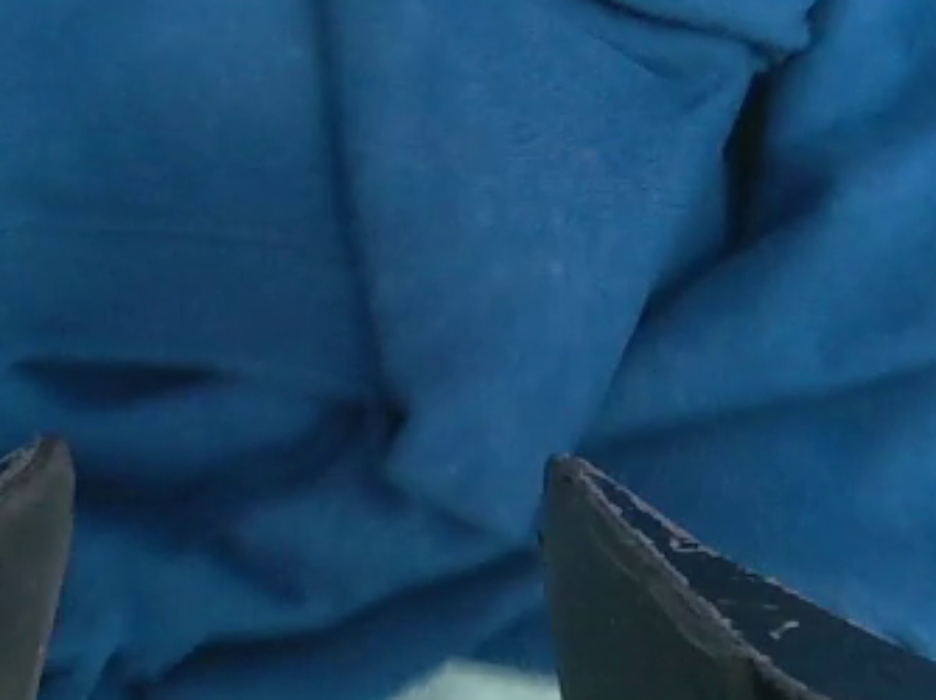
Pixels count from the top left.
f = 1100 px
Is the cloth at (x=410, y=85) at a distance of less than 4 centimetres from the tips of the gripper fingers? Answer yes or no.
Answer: no
